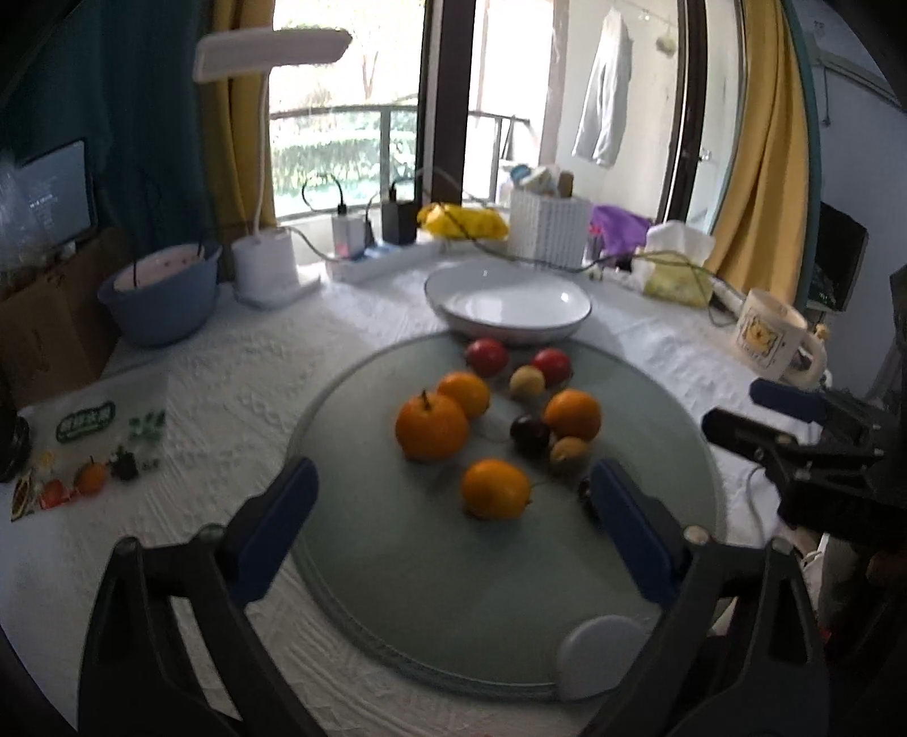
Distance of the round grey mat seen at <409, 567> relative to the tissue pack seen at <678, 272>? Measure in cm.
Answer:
51.3 cm
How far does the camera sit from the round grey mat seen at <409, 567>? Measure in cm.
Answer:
15.5 cm
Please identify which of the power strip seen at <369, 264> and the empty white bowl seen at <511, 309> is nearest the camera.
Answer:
the empty white bowl
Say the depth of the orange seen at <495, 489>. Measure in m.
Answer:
0.167 m
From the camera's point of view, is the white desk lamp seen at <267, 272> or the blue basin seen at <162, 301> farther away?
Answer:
the white desk lamp
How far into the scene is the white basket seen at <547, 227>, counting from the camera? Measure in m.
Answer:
0.435 m
